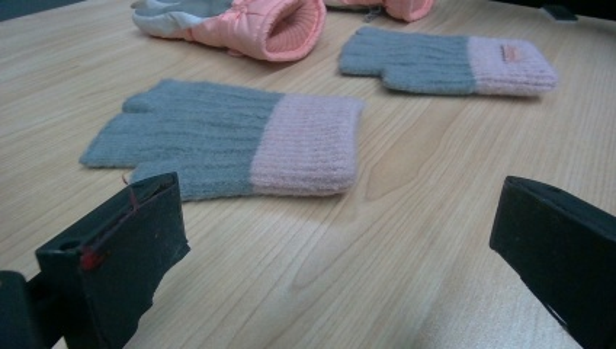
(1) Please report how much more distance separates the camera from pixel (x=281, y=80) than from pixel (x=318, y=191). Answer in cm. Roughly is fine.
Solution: 9 cm
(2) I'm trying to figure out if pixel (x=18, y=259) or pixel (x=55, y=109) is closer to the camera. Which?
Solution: pixel (x=18, y=259)
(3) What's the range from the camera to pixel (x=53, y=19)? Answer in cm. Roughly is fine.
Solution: 37 cm
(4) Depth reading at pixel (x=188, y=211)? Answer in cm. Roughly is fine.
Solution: 16 cm
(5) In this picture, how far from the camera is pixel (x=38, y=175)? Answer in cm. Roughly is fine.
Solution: 18 cm
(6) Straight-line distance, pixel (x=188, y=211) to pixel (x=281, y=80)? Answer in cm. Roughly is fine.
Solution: 14 cm
